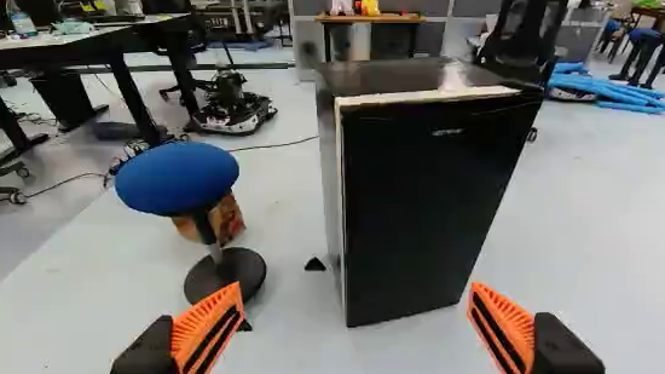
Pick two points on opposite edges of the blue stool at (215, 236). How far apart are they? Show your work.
Physical size ~ 57.8 cm
Edges: (157, 148), (254, 294)
Size in the image = sqrt((254 - 157)**2 + (294 - 148)**2) = 175 px
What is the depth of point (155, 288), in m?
1.18
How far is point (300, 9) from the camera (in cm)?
293.1
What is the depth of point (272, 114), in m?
2.60
